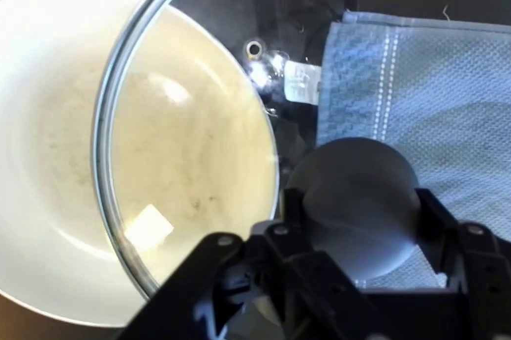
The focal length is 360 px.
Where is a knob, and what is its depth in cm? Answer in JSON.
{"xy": [355, 164], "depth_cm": 15.4}
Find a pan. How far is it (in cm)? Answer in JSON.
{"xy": [38, 147], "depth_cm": 32.5}
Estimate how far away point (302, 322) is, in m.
0.089
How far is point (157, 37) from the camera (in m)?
0.300
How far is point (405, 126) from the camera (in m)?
0.346
